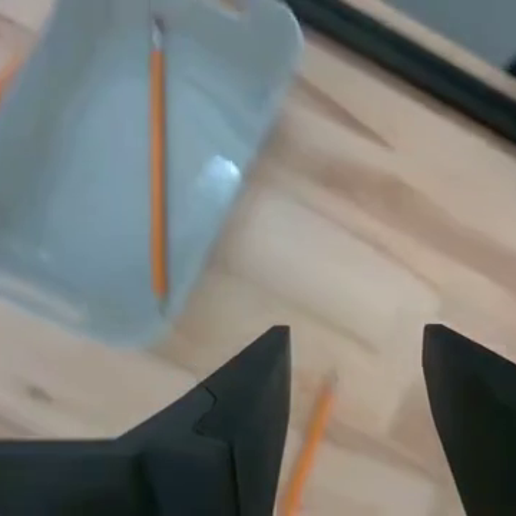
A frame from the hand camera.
<question>Aligning with the orange pencil near <156, 62>. Lateral correction? Vertical correction (m)? Return JSON. Positive means left and up.</question>
<answer>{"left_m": 0.113, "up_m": 0.071}</answer>
<question>Please report the distance between the lens and the orange pencil near <156, 62>. Answer in m. Return JSON.</question>
<answer>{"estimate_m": 0.305}</answer>
